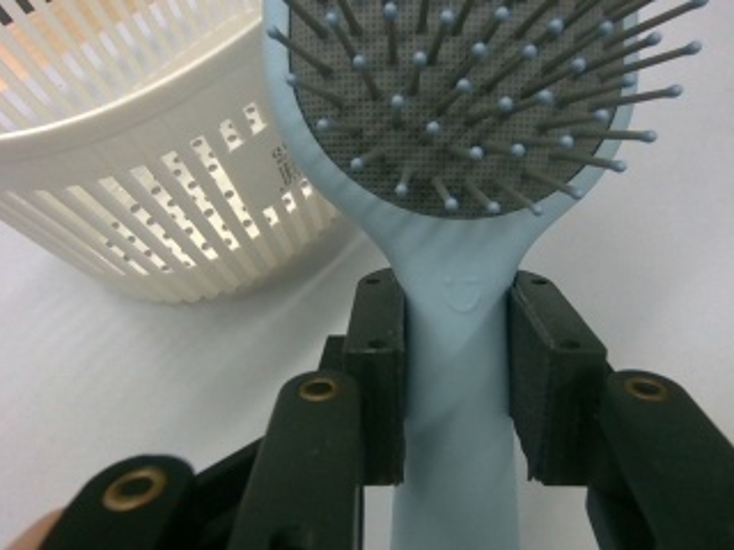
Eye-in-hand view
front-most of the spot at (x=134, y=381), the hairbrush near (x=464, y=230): The hairbrush near (x=464, y=230)
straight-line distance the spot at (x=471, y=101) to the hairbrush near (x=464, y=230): 0.8 inches
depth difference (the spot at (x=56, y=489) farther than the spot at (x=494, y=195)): 3.9 inches
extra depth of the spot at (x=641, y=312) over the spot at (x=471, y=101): 4.1 inches
